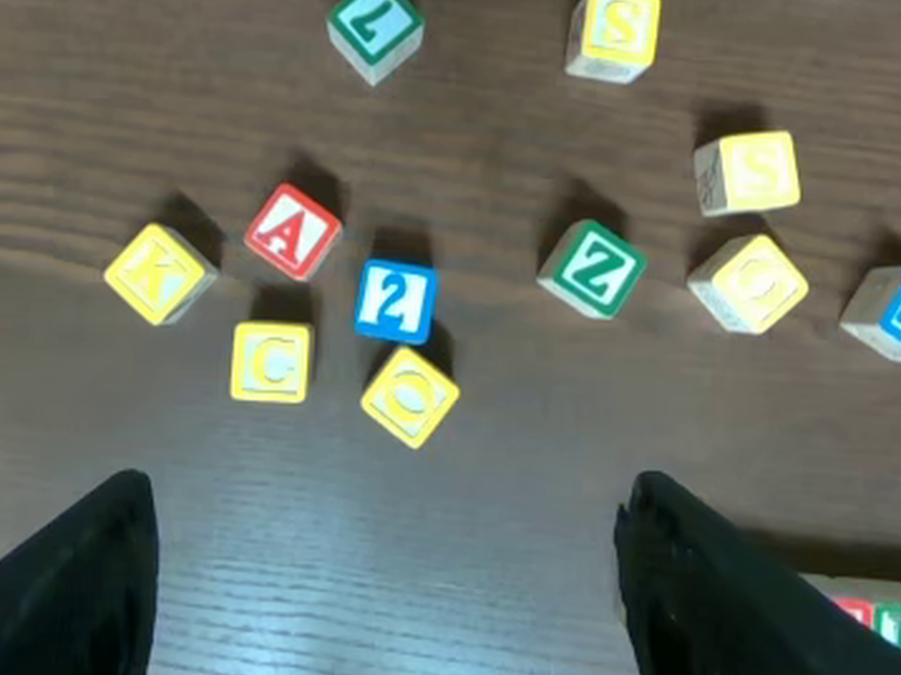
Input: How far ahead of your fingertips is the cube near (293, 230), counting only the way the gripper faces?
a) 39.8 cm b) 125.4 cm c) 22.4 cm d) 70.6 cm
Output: c
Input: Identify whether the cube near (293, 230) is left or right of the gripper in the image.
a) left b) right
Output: a
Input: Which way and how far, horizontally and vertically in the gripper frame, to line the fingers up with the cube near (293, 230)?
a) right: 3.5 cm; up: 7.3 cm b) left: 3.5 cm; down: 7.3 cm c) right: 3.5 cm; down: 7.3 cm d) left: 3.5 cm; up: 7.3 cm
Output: b
